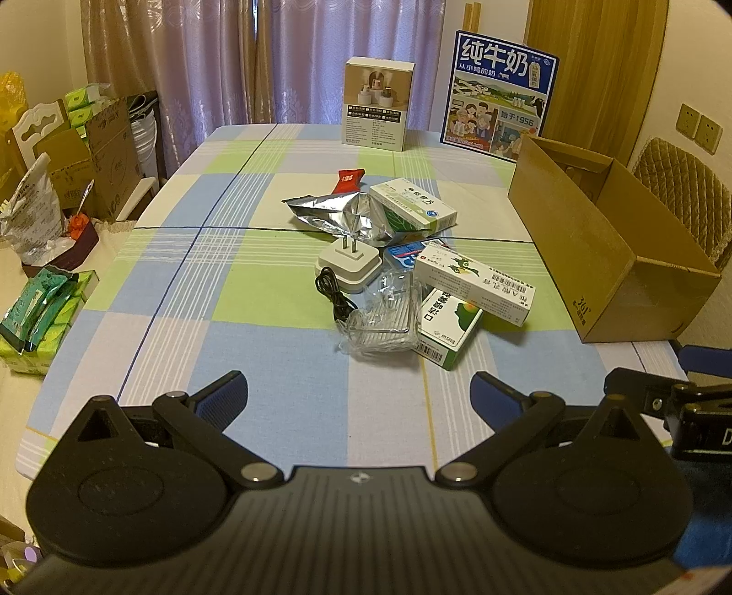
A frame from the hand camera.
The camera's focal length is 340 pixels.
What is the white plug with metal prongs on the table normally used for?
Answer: Supplying power from a wall outlet
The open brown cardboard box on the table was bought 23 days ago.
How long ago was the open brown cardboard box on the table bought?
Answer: 23 days ago
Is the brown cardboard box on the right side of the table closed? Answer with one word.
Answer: No
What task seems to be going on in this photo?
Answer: The gripper seems to be about to pick up the small items piled on the table, perhaps to sort or pack them.
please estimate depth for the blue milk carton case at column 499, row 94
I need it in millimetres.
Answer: 604 millimetres
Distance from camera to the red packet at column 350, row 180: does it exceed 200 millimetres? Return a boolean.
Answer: true
